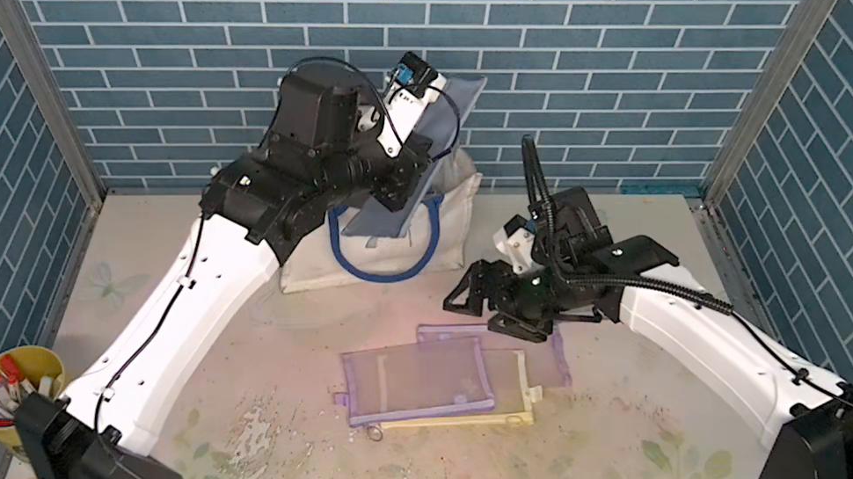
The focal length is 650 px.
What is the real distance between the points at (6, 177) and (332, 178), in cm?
65.9
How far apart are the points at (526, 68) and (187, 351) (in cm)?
78.8
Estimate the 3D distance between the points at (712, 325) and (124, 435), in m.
0.468
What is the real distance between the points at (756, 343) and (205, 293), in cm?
43.7
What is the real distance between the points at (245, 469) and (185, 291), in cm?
49.5
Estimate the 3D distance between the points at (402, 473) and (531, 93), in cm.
65.2
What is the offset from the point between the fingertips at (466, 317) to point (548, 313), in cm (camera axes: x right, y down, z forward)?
7.8, -1.7, -11.1
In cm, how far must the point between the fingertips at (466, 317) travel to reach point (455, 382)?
16.3
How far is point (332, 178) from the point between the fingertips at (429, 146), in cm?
18.1
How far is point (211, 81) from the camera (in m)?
1.077
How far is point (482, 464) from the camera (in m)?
0.905
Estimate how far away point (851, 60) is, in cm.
90.6
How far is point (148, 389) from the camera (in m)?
0.455
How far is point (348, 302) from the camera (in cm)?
107.7
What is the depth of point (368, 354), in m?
1.008
